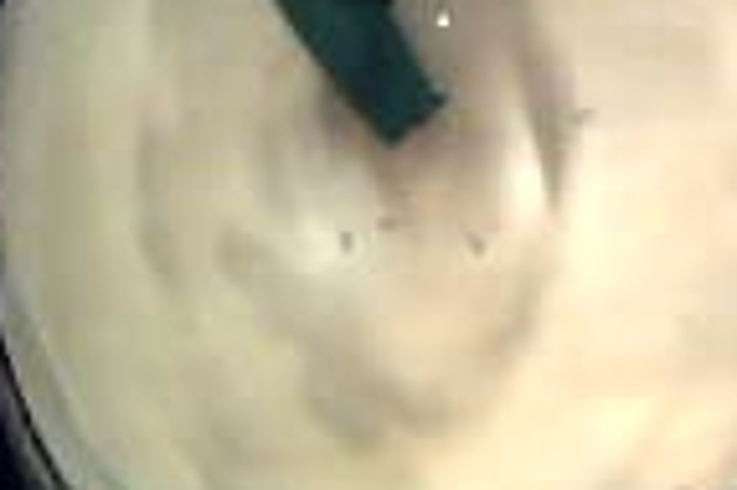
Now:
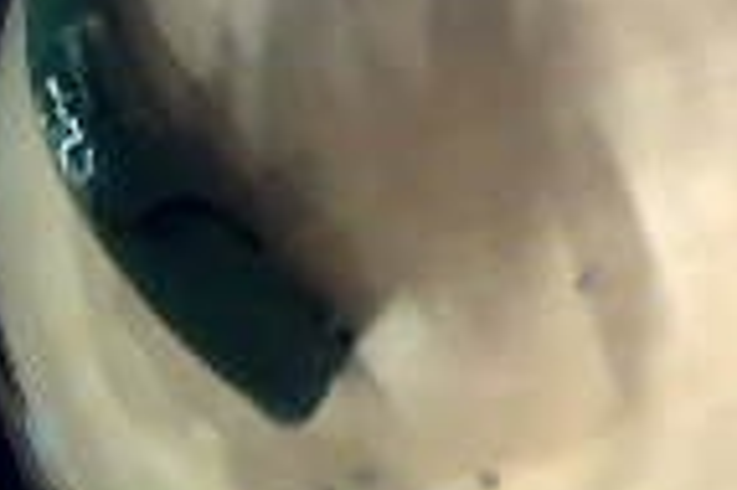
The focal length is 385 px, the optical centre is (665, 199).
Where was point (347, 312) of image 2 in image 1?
[430, 102]
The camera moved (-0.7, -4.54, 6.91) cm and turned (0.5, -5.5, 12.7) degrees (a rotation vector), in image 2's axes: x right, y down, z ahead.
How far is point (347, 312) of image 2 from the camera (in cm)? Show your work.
Same point in image 1: (430, 102)
Lens distortion: too large to triangulate
Depth ≈ 7.7 cm
